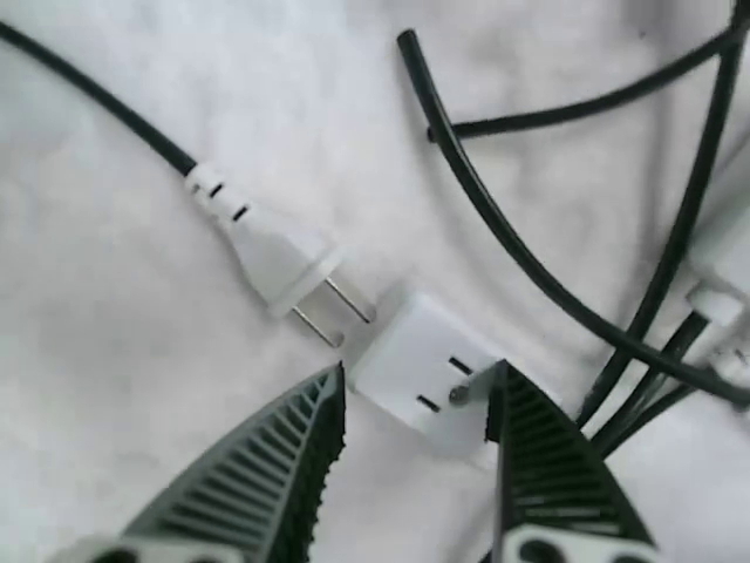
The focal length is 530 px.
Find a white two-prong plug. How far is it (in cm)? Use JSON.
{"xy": [287, 258], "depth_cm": 12.5}
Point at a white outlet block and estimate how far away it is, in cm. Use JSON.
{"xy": [404, 360], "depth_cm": 12.8}
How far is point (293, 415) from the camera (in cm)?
10.7
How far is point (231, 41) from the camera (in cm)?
11.5
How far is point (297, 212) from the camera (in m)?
0.128
